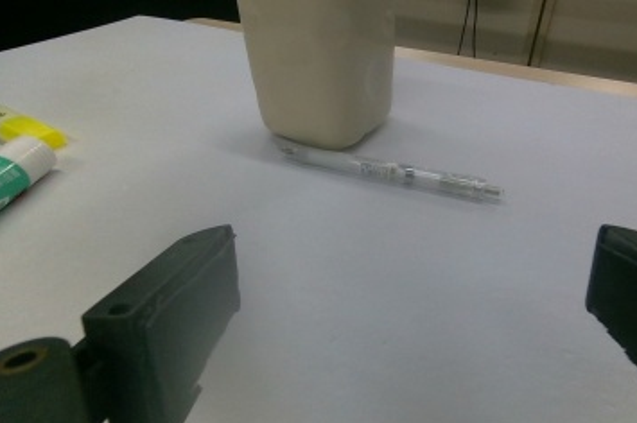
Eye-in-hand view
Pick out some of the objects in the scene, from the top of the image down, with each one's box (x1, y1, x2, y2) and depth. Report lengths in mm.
beige plastic container: [239, 0, 395, 149]; 235 mm
clear plastic pen: [278, 143, 502, 201]; 237 mm

